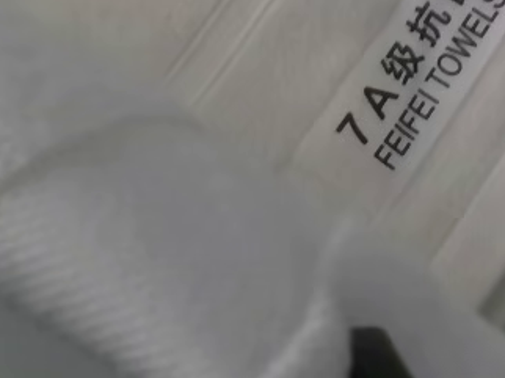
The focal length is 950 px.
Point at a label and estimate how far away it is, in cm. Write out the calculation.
Position in the image: (383, 121)
Edge pixels: (375, 38), (463, 98)
Span in pixels = √((463 − 375)² + (98 − 38)²) = 107 px
Real span ≈ 3.0 cm
Depth = focal length × real span / span in pixels = 950 × 3.0 / 107 = 26.6 cm
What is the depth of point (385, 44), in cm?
27.2
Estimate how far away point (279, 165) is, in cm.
26.6
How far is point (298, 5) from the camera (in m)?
0.273
